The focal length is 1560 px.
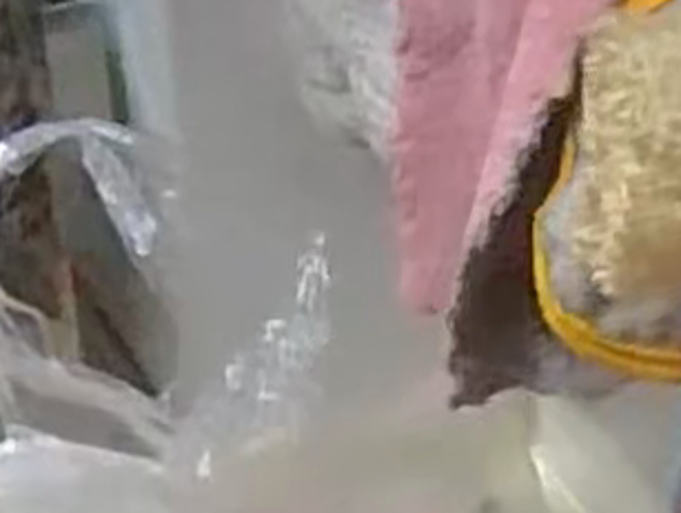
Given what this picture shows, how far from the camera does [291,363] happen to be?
598 mm

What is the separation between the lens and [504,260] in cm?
41.8

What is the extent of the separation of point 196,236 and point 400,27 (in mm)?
213

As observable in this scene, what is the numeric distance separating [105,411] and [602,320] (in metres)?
0.271

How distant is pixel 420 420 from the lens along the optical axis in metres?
0.741

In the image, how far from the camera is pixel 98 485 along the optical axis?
48.3 cm

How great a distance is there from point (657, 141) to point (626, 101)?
0.015 m

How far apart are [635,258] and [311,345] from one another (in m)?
0.316

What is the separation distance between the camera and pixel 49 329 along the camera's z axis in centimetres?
60.5

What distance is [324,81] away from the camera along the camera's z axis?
23.19 inches

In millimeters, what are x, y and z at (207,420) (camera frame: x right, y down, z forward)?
(-51, 63, 605)

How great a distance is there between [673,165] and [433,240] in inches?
8.99

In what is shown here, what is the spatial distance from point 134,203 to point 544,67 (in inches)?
9.94

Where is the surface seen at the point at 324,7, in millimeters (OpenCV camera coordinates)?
(-5, -86, 540)

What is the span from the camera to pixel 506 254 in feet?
1.366

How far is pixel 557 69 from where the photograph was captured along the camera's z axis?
37.5 cm

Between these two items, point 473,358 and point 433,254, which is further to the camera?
point 433,254

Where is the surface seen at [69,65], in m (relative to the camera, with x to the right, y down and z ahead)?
(-0.162, -0.115, 0.963)

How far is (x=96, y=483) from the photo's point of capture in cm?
48.3
